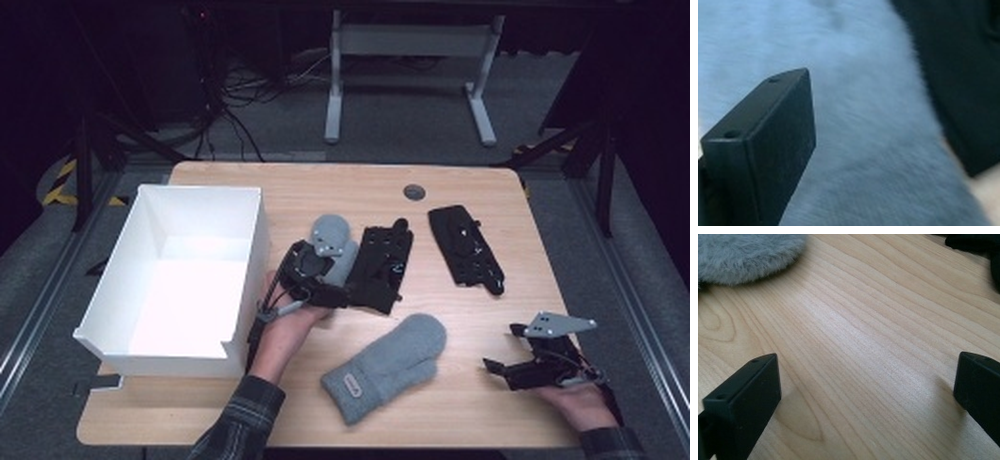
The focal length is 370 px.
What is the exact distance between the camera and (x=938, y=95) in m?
0.161

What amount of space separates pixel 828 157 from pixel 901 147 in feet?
0.101

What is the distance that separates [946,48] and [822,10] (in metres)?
0.065

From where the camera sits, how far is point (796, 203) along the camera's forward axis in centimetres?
15.5

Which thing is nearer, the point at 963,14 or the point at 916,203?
the point at 916,203

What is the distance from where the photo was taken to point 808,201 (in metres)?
0.155

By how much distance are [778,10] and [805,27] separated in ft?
0.058

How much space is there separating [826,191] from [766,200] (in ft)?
0.242

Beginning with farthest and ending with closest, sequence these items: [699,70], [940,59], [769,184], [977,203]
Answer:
[699,70] > [940,59] > [977,203] > [769,184]

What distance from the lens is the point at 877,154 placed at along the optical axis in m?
0.156

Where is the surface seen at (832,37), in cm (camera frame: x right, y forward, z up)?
(-0.7, 17.8, 3.6)

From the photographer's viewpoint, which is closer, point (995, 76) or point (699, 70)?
point (995, 76)

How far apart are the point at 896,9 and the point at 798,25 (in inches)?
1.91

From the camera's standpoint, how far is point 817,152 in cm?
16.1

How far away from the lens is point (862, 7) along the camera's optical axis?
184 millimetres

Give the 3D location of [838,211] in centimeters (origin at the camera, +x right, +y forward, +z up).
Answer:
(-0.3, 15.1, -4.0)

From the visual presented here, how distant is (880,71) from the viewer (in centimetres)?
16.9

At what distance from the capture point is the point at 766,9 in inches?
7.49

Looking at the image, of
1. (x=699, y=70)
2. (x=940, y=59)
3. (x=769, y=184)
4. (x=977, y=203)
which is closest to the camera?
(x=769, y=184)

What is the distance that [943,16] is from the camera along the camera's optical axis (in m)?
0.170

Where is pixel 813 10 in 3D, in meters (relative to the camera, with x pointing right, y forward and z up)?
(-0.017, 0.186, 0.051)

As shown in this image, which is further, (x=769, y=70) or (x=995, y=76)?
(x=769, y=70)

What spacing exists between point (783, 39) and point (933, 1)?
75 mm
